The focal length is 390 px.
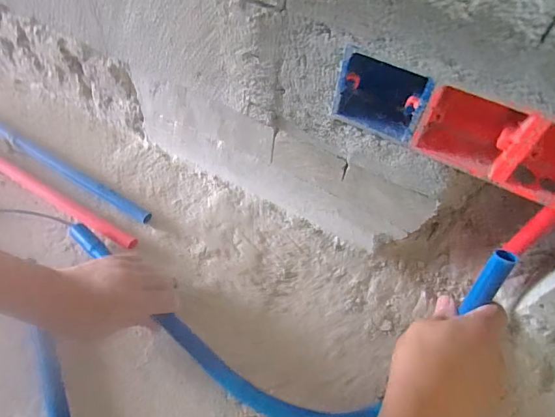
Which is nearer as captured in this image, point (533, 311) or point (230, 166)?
point (533, 311)

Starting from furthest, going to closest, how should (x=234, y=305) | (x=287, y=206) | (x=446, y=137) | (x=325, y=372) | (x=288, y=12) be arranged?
(x=287, y=206) > (x=234, y=305) > (x=325, y=372) > (x=446, y=137) > (x=288, y=12)

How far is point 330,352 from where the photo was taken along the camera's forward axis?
46.7 centimetres

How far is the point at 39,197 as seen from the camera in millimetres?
585

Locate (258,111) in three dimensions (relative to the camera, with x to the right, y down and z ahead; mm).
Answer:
(-23, -115, 465)

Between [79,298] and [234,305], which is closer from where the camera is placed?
[79,298]

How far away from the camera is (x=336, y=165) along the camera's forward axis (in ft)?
1.530

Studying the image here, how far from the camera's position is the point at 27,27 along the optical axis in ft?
1.977

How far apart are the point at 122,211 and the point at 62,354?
0.667ft

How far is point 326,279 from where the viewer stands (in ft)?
1.741

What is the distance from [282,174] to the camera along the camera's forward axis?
538 millimetres

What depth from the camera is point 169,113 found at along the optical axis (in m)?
0.574

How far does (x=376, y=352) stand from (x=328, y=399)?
84mm

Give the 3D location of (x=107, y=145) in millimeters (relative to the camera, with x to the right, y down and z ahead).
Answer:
(-286, -106, 658)

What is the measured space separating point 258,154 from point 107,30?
0.248 m

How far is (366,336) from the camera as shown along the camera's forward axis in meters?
0.483

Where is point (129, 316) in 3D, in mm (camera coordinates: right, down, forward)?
(-163, 119, 429)

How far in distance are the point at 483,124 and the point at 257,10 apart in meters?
0.249

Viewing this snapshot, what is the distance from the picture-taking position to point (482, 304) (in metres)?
0.359

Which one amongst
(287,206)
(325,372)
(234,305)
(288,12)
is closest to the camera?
(288,12)

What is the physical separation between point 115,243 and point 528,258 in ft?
1.751

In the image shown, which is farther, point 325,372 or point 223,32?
point 325,372

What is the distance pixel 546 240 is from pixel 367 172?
0.217 m
